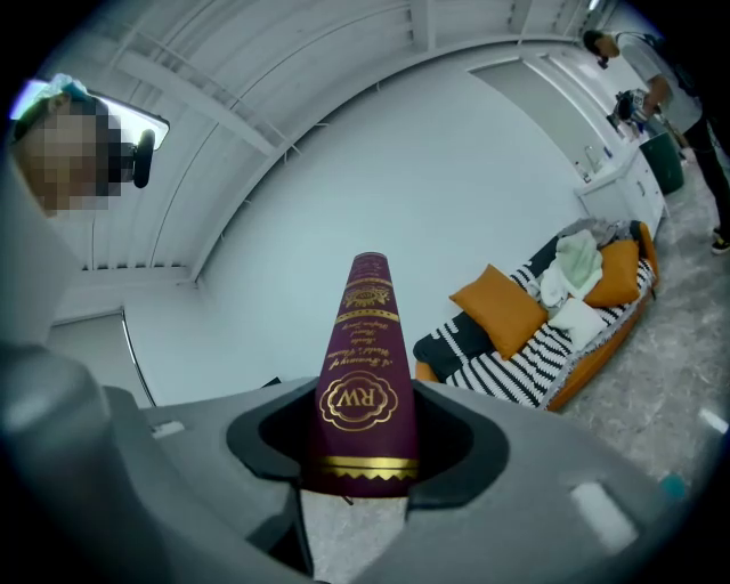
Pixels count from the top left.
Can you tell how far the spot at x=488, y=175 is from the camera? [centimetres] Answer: About 90.1cm.
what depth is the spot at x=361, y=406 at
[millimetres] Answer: About 73mm.
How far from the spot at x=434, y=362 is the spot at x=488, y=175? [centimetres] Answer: About 133.1cm.
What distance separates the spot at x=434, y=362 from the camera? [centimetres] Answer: About 102.1cm.
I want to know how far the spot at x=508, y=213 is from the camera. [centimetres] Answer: About 90.1cm.
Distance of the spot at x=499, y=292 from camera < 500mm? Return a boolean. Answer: False
